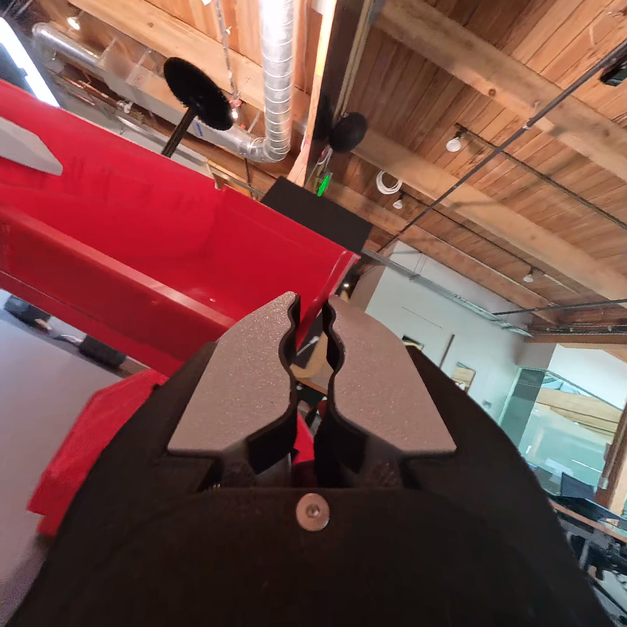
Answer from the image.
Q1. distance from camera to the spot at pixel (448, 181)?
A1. 3.31 meters

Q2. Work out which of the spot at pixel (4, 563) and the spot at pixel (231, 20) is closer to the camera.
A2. the spot at pixel (4, 563)

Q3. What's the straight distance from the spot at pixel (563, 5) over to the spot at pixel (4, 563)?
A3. 3.08 meters

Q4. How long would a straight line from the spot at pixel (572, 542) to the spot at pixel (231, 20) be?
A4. 5.57 meters

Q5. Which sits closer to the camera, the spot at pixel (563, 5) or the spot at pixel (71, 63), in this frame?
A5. the spot at pixel (563, 5)

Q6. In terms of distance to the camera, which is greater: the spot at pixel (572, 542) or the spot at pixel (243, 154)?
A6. the spot at pixel (243, 154)

